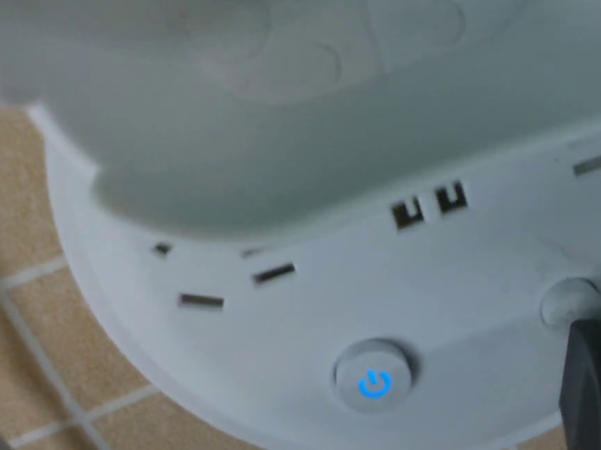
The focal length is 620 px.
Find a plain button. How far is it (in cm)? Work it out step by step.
Location: (566, 300)
Edges: (540, 312), (600, 293)
Apparent size = √((600 − 540)² + (312 − 293)²) = 63 px
Actual size ≈ 1.3 cm
Depth = focal length × actual size ÷ apparent size = 620 × 1.3 ÷ 63 = 12.8 cm
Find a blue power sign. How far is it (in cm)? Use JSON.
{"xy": [375, 377], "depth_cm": 12.1}
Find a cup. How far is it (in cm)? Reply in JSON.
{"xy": [350, 91], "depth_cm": 10.6}
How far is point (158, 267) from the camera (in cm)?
10.9
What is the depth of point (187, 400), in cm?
12.3
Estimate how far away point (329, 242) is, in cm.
11.3
